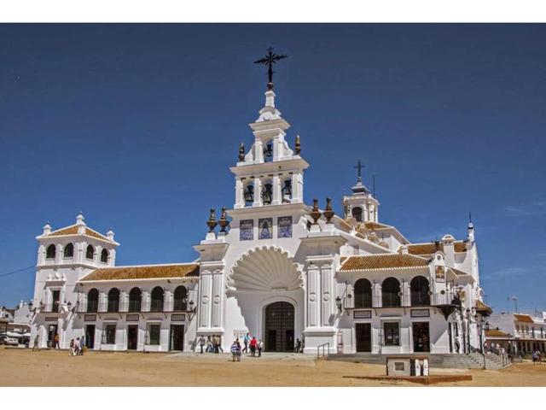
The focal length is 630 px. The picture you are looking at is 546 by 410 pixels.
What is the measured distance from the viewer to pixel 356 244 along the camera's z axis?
4297cm

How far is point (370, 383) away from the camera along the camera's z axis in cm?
1955

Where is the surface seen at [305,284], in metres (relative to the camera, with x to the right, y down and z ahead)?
(1.91, 4.59, 36.75)

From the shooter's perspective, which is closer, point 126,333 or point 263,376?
point 263,376

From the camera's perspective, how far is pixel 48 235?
4919 cm

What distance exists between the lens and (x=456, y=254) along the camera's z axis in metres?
51.1

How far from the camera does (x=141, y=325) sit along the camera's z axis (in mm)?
42281

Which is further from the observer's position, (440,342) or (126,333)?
(126,333)

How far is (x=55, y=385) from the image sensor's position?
54.3 ft

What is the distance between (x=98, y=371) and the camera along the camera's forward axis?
22.0 metres

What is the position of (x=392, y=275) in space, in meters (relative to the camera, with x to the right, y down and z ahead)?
(6.78, 3.98, 35.69)

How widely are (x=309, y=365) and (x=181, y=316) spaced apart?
1386 centimetres

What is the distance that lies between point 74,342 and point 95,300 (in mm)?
7469

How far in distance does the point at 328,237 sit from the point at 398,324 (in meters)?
6.18

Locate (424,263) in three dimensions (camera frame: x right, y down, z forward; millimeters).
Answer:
(8409, 3245, 35062)

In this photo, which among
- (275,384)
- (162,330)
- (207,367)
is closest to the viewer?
(275,384)

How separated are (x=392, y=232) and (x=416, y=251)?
4.39m

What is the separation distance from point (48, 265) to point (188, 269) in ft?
41.4

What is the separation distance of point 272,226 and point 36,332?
66.8ft

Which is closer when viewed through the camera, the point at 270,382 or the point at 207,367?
the point at 270,382

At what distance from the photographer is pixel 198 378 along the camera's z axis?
65.6ft

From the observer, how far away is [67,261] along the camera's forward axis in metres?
47.5

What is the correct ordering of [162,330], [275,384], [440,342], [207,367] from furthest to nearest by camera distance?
[162,330] > [440,342] > [207,367] > [275,384]
